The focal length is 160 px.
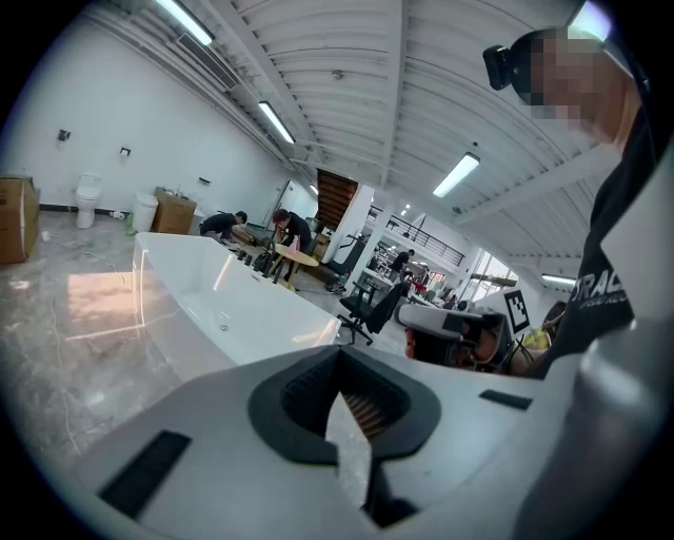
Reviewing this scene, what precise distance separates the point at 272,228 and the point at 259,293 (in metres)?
4.980

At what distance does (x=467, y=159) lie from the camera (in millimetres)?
1212

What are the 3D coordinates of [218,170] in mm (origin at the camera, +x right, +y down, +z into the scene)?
(-2645, -2152, 2715)

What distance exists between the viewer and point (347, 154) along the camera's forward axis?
9.914ft

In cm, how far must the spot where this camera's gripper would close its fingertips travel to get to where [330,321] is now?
98.6

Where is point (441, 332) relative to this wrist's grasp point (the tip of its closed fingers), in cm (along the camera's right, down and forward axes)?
(10.8, 2.0, 4.1)

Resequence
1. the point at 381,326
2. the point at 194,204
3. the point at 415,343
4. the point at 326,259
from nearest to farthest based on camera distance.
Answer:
the point at 415,343 → the point at 381,326 → the point at 194,204 → the point at 326,259

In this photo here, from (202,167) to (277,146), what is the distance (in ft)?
6.365

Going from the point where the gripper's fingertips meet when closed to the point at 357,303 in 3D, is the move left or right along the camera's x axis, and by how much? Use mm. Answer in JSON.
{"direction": "right", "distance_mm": 219}

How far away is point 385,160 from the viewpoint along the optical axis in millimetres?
2360

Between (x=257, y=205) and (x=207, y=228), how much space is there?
270.5cm

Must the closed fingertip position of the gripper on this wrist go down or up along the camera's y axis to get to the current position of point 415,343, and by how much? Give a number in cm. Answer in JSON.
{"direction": "down", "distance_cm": 5.0}

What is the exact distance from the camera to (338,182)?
4172 mm

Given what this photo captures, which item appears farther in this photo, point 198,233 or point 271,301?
point 198,233

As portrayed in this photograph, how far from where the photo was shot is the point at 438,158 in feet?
5.953

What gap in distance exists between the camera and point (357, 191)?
3740 mm

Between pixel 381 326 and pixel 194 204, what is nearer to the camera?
pixel 381 326

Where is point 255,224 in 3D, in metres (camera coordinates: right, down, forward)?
(-2.633, -1.377, 4.669)

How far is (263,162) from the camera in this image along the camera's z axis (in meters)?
3.728

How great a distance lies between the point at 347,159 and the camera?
127.66 inches

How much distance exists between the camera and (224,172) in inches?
113.47

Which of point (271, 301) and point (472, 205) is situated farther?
point (472, 205)

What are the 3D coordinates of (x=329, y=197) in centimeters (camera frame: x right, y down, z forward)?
(-26.6, -218.0, 474.9)

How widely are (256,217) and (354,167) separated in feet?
10.844

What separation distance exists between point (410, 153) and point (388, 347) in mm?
3013

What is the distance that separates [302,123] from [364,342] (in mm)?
3735

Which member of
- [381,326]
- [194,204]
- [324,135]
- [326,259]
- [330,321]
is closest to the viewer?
[330,321]
